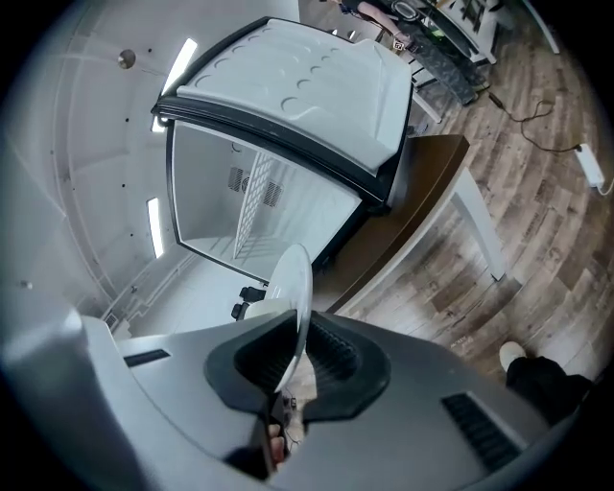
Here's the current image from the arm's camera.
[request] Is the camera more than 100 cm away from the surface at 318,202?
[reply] No
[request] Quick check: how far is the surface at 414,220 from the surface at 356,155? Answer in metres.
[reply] 0.131 m
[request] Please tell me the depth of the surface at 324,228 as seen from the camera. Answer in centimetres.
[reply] 37.5 cm
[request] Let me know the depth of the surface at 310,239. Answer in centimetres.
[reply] 42.7 cm
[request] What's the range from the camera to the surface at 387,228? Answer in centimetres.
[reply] 23.5 cm
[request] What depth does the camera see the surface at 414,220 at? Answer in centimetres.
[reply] 19.1 cm
